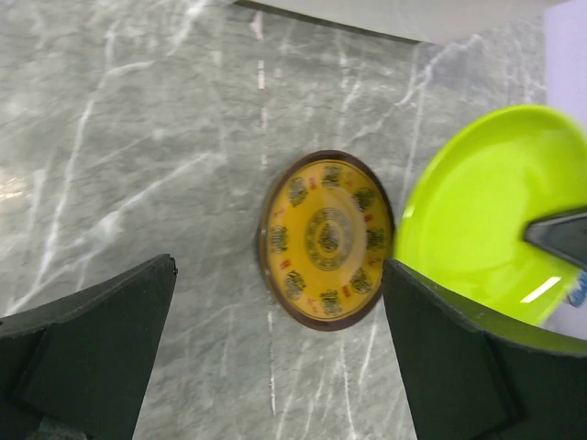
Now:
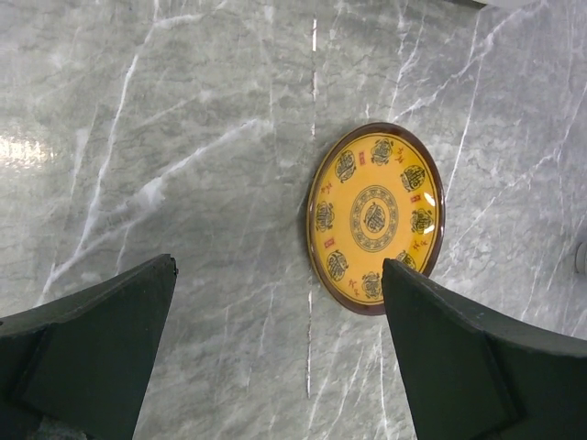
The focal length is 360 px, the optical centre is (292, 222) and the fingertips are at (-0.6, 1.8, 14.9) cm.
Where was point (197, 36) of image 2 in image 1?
[149, 80]
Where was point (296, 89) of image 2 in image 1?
[246, 123]
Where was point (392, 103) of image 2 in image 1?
[339, 131]
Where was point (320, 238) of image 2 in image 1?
[275, 260]
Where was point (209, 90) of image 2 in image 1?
[162, 128]
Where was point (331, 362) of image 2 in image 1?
[295, 379]
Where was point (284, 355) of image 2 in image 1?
[247, 374]
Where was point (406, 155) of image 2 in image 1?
[355, 178]
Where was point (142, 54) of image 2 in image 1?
[96, 99]
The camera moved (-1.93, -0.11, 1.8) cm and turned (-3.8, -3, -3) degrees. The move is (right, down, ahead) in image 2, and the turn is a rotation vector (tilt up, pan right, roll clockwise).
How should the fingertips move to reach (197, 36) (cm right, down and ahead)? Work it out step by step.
Same point in image 1: (149, 80)
Lens distortion: small
Corrected for the turn = (149, 80) rotated by (3.8, 3, 3) degrees = (175, 48)
Parallax in x = 175 - 197 = -22 px
Pixels from centre = 175 - 292 = -117 px
Depth = (focal length * move right - pixels from centre * move ahead) / parallax = (360 * (-1.93) - (-117) * 1.8) / (-22) = (-694.8 - (-210.6)) / (-22) = -484.2 / (-22) = 22.0 cm
Right of the camera = (x - centre x) * depth / focal length = (197 - 292) * 22.0 / 360 = -5.8 cm
Down from the camera = (y - centre y) * depth / focal length = (36 - 222) * 22.0 / 360 = -11.4 cm
Offset = (right, down, depth) - fingertips = (-5.8, -11.4, 22.0) - (-0.6, 1.8, 14.9) = (-5.2, -13.2, 7.1) cm
Would closing now pinch that exact spot? no
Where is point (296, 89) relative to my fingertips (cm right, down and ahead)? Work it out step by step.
Same point in image 1: (246, 123)
Lens distortion: small
Corrected for the turn = (246, 123) rotated by (3.8, 3, 3) degrees = (270, 96)
Parallax in x = 270 - 296 = -26 px
Pixels from centre = 270 - 292 = -22 px
Depth = (focal length * move right - pixels from centre * move ahead) / parallax = (360 * (-1.93) - (-22) * 1.8) / (-26) = (-694.8 - (-39.6)) / (-26) = -655.2 / (-26) = 25.2 cm
Right of the camera = (x - centre x) * depth / focal length = (296 - 292) * 25.2 / 360 = 0.3 cm
Down from the camera = (y - centre y) * depth / focal length = (89 - 222) * 25.2 / 360 = -9.3 cm
Offset = (right, down, depth) - fingertips = (0.3, -9.3, 25.2) - (-0.6, 1.8, 14.9) = (0.9, -11.1, 10.3) cm
Would closing now pinch that exact spot? no
